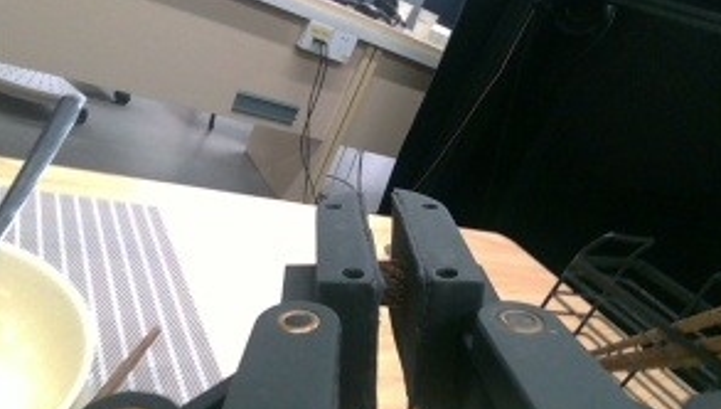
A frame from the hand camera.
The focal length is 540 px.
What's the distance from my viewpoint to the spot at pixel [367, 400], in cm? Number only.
8

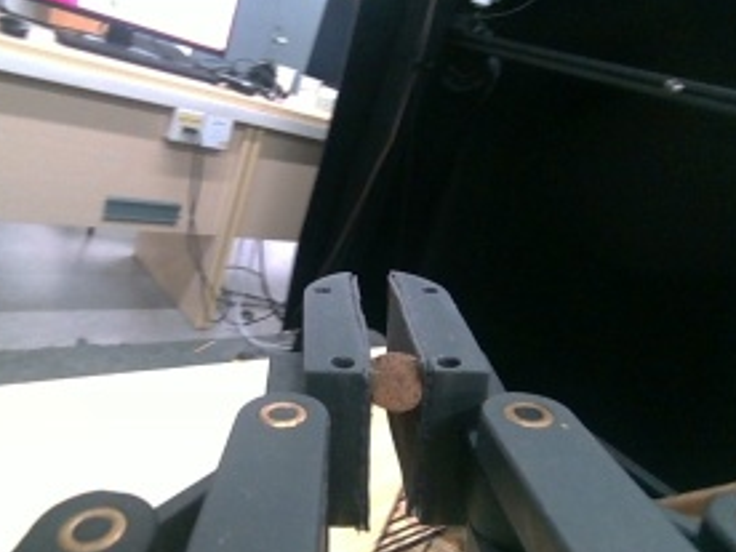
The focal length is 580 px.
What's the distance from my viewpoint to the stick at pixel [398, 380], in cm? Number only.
8

